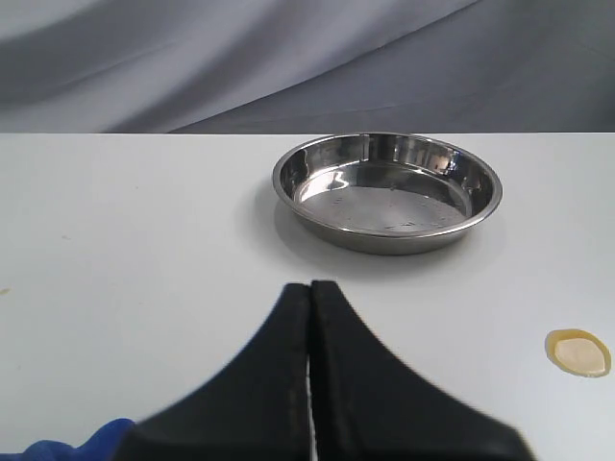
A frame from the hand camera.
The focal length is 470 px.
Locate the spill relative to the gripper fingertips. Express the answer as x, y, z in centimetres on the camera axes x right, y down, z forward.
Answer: (19.4, 7.1, 22.5)
